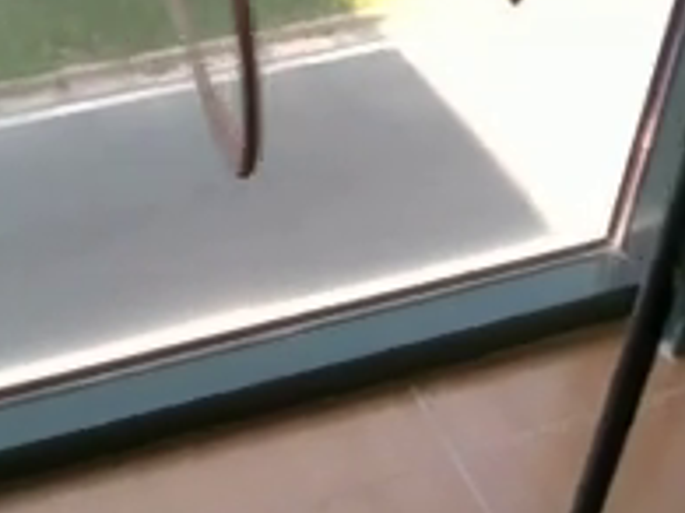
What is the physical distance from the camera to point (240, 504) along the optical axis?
748mm

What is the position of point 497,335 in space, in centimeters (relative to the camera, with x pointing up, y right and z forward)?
(-6.2, 11.8, 91.9)

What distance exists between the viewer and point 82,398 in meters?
0.813

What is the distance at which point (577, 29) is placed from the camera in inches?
35.23

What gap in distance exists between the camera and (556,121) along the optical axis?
95.1cm

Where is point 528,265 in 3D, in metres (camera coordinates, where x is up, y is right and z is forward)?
(-0.008, 0.153, 0.994)

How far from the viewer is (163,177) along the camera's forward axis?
810mm

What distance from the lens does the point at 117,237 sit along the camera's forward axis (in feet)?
2.693

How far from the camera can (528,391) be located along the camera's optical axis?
84.2 cm

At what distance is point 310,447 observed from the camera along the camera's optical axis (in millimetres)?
797

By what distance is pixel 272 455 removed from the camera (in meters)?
0.794
